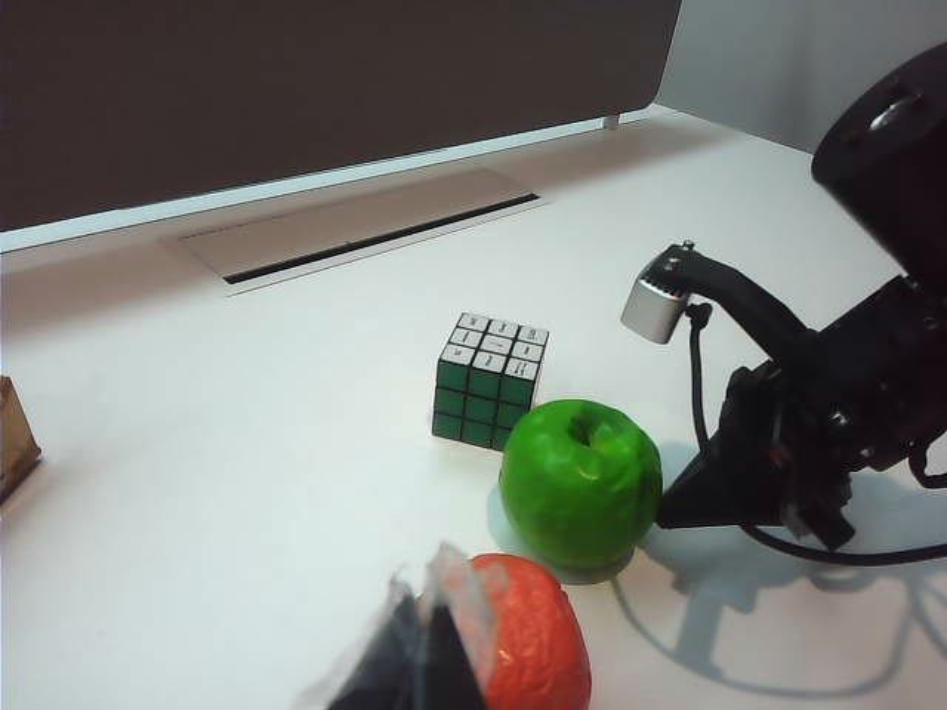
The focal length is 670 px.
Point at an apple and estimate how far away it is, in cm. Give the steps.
Pixel: (580, 472)
Edges: (563, 567), (596, 403)
Size in pixels = sqrt((596 - 563)^2 + (567 - 403)^2) = 167 px
True size: about 8.0 cm
Depth = focal length * true size / size in pixels = 670 * 8.0 / 167 = 32.1 cm
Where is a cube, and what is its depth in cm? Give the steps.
Pixel: (491, 355)
Edges: (470, 442), (500, 320)
Size in pixels = sqrt((500 - 470)^2 + (442 - 320)^2) = 126 px
True size: about 7.8 cm
Depth = focal length * true size / size in pixels = 670 * 7.8 / 126 = 41.5 cm
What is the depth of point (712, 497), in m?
0.303
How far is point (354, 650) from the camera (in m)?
0.292
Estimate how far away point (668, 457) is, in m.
0.419
